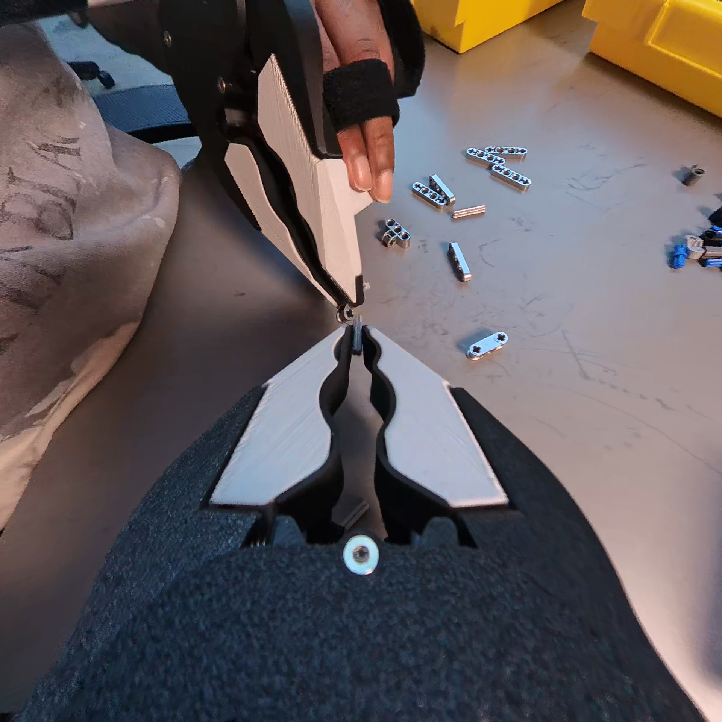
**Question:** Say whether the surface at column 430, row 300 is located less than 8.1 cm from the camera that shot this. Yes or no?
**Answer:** No.

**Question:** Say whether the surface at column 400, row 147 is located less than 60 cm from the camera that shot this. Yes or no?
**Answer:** Yes.

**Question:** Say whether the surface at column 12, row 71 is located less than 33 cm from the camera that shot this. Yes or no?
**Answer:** Yes.

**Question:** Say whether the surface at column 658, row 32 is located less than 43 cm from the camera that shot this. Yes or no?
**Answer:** Yes.

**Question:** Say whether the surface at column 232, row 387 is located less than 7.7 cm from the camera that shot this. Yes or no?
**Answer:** No.

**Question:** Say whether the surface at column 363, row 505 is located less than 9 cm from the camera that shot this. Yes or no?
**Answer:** No.

